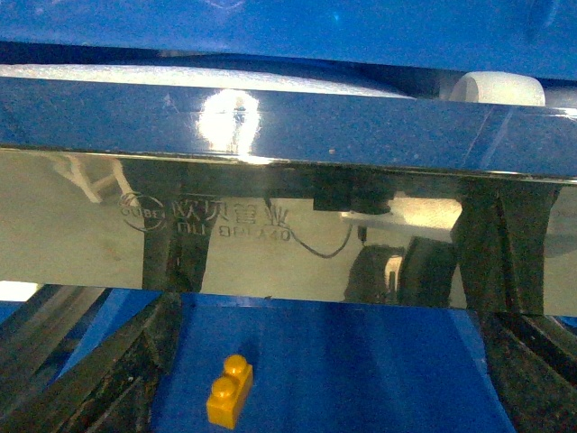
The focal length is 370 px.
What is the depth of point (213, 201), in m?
0.086
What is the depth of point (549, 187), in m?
0.077
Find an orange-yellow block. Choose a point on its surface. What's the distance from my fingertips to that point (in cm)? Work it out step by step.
Where the fingertips would meet: pixel (326, 307), depth ≈ 10.0 cm
Orange-yellow block: pixel (231, 388), depth ≈ 42.6 cm
Ahead = object depth - fingertip depth = 42.6 - 10.0 = 32.6 cm
Right of the fingertips ≈ -8.3 cm
Down from the fingertips ≈ 16.9 cm
Straight-line distance = √(ahead² + right² + down²) = √(32.6² + (-8.3)² + 16.9²) = 37.6 cm
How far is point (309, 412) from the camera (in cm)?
45.9
